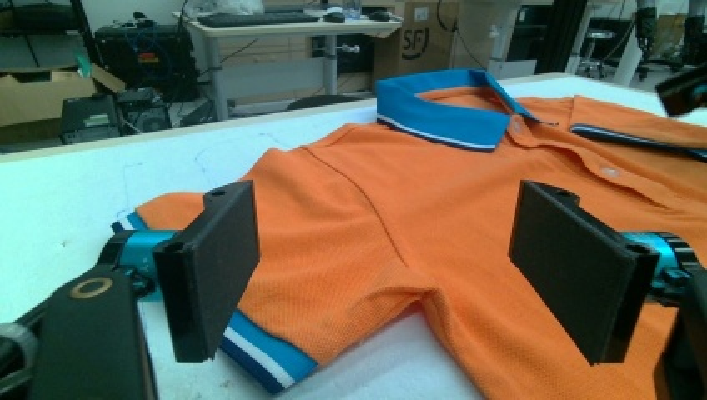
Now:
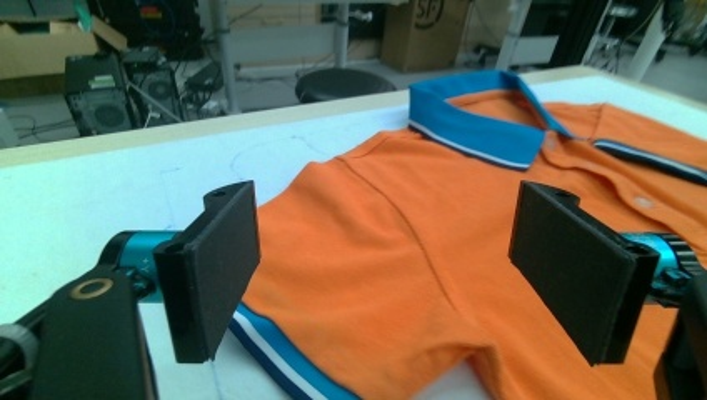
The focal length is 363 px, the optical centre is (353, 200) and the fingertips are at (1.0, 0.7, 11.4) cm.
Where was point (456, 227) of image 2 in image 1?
[416, 200]
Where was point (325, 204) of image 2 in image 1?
[284, 184]
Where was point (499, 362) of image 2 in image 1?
[446, 306]
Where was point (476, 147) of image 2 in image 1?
[442, 134]
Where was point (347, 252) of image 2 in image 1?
[302, 224]
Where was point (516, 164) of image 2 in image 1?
[482, 146]
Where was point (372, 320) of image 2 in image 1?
[319, 280]
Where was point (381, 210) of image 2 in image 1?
[340, 189]
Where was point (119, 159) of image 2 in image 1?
[82, 158]
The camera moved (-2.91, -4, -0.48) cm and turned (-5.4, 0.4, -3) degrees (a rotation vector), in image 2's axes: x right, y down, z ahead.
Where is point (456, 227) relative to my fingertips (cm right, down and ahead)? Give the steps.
Same point in image 1: (416, 200)
Lens distortion: small
Corrected for the turn = (416, 200) rotated by (5.4, -0.4, 3) degrees = (414, 169)
Disparity in y = 169 - 227 = -58 px
Pixels from centre = 169 - 200 = -31 px
Depth = (focal length * move down - pixels from centre * move ahead) / disparity = (363 * (-4) - (-31) * (-0.48)) / (-58) = (-1452 - 14.88) / (-58) = -1466.88 / (-58) = 25.3 cm
Right of the camera = (x - centre x) * depth / focal length = (456 - 353) * 25.3 / 363 = 7.2 cm
Down from the camera = (y - centre y) * depth / focal length = (227 - 200) * 25.3 / 363 = 1.9 cm
From the fingertips = (right, down, depth) - fingertips = (7.2, 1.9, 25.3) - (1.0, 0.7, 11.4) = (6.2, 1.2, 13.9) cm
Between the fingers? no
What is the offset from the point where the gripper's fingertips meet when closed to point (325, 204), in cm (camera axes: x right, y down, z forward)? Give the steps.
Same point in image 1: (284, 184)
Lens distortion: small
Corrected for the turn = (284, 184) rotated by (5.4, -0.4, 3) degrees = (283, 146)
Disparity in y = 146 - 204 = -58 px
Pixels from centre = 146 - 200 = -54 px
Depth = (focal length * move down - pixels from centre * move ahead) / disparity = (363 * (-4) - (-54) * (-0.48)) / (-58) = (-1452 - 25.92) / (-58) = -1477.92 / (-58) = 25.5 cm
Right of the camera = (x - centre x) * depth / focal length = (325 - 353) * 25.5 / 363 = -2.0 cm
Down from the camera = (y - centre y) * depth / focal length = (204 - 200) * 25.5 / 363 = 0.3 cm
From the fingertips = (right, down, depth) - fingertips = (-2.0, 0.3, 25.5) - (1.0, 0.7, 11.4) = (-3.0, -0.4, 14.1) cm
Between the fingers? no
